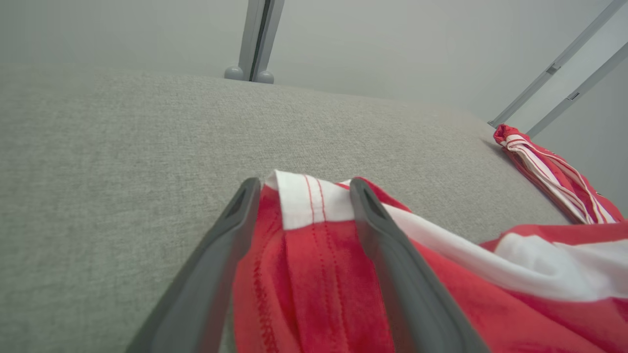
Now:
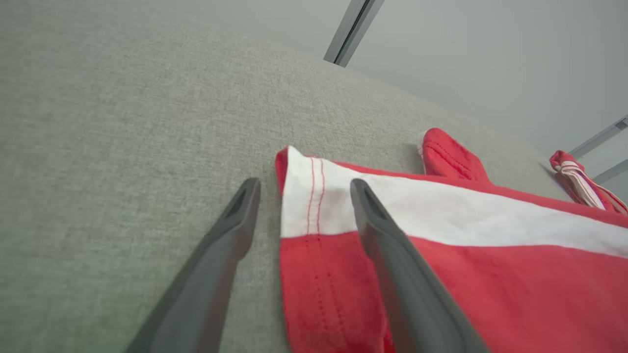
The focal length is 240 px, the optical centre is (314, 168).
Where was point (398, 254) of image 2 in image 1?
on the gripper
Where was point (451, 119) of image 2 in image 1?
[378, 121]
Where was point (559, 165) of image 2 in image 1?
[504, 141]
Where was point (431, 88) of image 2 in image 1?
[365, 70]
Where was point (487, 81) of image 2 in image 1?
[421, 51]
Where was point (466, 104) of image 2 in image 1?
[405, 79]
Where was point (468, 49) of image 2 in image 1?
[394, 22]
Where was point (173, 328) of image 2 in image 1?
on the gripper
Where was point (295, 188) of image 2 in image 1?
moved
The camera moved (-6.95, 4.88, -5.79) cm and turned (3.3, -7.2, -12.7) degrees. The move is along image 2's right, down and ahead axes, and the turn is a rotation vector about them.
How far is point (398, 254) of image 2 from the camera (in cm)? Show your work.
Same point in image 1: it moves with the camera, so can't triangulate
Estimated depth ≈ 6.9 cm
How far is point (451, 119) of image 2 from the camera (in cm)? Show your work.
Same point in image 1: (378, 121)
Lens distortion: small
With the camera's turn undone = (378, 121) rotated by (-3.3, 7.2, 12.7) degrees = (418, 152)
Parallax in x = 418 - 451 = -33 px
Pixels from centre = 418 - 314 = 104 px
Depth = (focal length · move right - pixels from centre · move ahead) / parallax = (240 · (-6.95) - 104 · (-5.79)) / (-33) = (-1668 - (-602.16)) / (-33) = -1065.84 / (-33) = 32.3 cm
